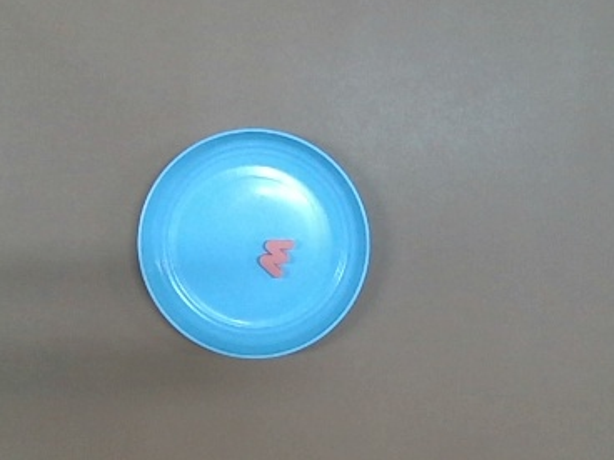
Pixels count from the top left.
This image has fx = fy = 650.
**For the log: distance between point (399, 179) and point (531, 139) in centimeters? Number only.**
11.9

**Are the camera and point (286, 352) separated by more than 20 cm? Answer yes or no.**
Yes

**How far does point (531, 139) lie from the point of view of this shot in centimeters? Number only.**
57.1

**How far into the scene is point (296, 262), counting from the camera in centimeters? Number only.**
56.6

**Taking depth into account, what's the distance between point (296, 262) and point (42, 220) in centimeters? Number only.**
22.9

